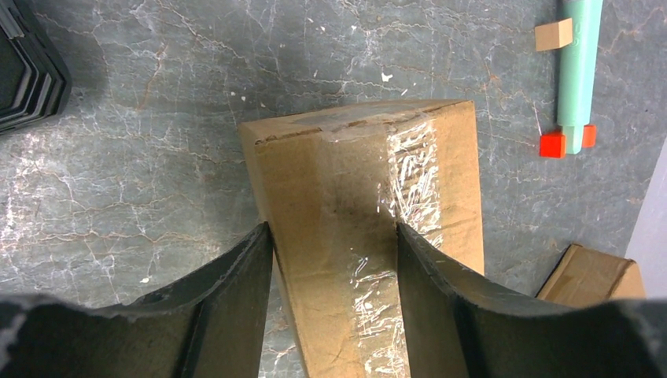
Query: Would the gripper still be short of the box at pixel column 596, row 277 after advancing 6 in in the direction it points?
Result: No.
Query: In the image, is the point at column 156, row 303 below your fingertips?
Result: Yes.
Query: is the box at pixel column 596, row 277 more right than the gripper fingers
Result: Yes.
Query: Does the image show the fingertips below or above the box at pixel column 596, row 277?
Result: Above.
